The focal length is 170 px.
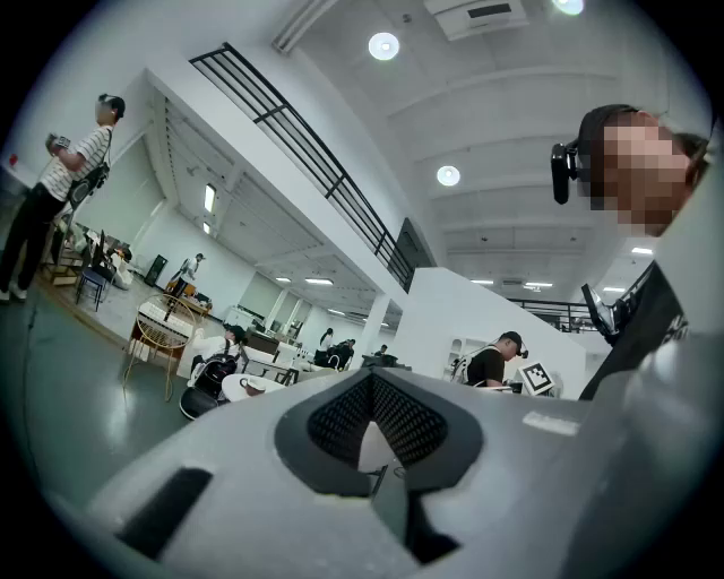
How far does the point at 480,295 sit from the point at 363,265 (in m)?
2.713

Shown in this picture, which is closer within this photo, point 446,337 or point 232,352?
point 232,352

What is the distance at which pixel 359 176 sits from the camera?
3331 millimetres

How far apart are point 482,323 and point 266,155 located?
4.662 meters

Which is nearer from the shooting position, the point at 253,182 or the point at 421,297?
the point at 253,182

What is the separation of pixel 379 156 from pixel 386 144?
0.454 metres

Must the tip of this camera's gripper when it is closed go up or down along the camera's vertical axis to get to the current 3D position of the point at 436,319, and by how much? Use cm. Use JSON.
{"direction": "down", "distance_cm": 73.5}

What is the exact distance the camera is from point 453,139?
10.341 ft

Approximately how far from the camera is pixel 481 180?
146.96 inches

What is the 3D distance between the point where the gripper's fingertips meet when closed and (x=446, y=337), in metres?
3.853

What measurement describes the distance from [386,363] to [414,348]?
6.213ft

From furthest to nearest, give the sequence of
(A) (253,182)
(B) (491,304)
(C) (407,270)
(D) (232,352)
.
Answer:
(C) (407,270) > (B) (491,304) > (A) (253,182) > (D) (232,352)

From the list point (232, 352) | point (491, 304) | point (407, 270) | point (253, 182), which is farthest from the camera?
point (407, 270)

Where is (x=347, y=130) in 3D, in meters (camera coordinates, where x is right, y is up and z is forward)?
(-0.470, 3.315, 2.895)

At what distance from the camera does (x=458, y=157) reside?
3.497 m

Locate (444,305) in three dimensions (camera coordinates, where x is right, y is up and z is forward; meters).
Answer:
(1.753, -0.483, 3.847)

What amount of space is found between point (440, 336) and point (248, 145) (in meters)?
4.617

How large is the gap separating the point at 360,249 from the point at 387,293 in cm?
126.2

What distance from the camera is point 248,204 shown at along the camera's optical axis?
9.202ft

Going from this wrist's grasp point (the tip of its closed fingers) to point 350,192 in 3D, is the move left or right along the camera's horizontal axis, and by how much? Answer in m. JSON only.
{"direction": "left", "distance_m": 0.372}

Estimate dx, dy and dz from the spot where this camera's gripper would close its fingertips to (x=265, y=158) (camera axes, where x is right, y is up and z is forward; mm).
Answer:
(-1320, 1647, 1547)

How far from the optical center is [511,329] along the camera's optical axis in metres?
2.797

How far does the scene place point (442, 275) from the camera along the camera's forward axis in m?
4.327

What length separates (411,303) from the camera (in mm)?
4385

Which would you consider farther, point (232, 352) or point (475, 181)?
point (475, 181)

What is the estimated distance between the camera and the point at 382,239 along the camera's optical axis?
3840 mm

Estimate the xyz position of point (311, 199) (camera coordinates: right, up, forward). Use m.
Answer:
(-0.834, 1.237, 2.235)
